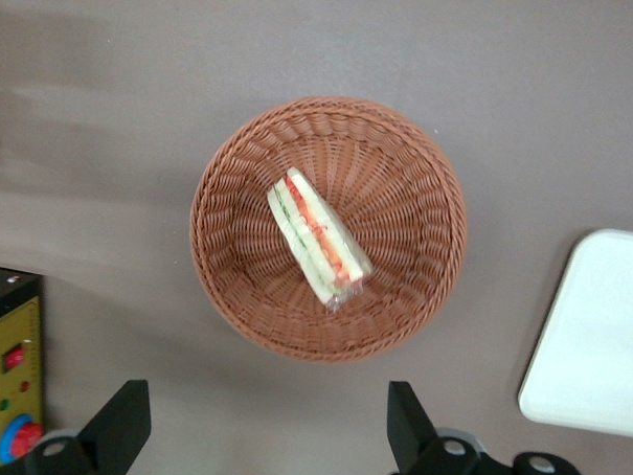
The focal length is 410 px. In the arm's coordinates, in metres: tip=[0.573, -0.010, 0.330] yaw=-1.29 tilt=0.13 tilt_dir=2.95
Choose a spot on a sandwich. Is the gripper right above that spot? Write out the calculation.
Sandwich: pixel (318, 236)
Where the gripper would land: (302, 242)
Gap right in the picture: about 0.016 m
Gap up in the picture: about 0.007 m
Picture right, in the arm's axes = (cos(yaw), sin(yaw)) = (cos(-1.29), sin(-1.29)) = (0.277, -0.961)
Picture up, in the arm's axes = (-sin(yaw), cos(yaw)) = (0.961, 0.277)
Move = gap right * picture right + gap up * picture up = 0.016 * (0.277, -0.961) + 0.007 * (0.961, 0.277) = (0.011, -0.013) m
Target = tip + move = (0.573, -0.010) + (0.011, -0.013) = (0.584, -0.023) m
Length of the move = sqrt(0.011^2 + (-0.013)^2) = 0.017 m
Lined up (within 0.02 m)? 0.017 < 0.02, so yes
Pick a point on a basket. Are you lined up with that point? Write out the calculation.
Basket: pixel (425, 220)
Where the gripper would land: (302, 242)
Gap right in the picture: about 0.135 m
Gap up in the picture: about 0.008 m
Picture right, in the arm's axes = (cos(yaw), sin(yaw)) = (cos(-1.29), sin(-1.29)) = (0.277, -0.961)
Picture up, in the arm's axes = (-sin(yaw), cos(yaw)) = (0.961, 0.277)
Move = gap right * picture right + gap up * picture up = 0.135 * (0.277, -0.961) + 0.008 * (0.961, 0.277) = (0.045, -0.128) m
Target = tip + move = (0.573, -0.010) + (0.045, -0.128) = (0.618, -0.138) m
Length of the move = sqrt(0.045^2 + (-0.128)^2) = 0.136 m
Lined up (within 0.02 m)? 0.136 >= 0.02, so no
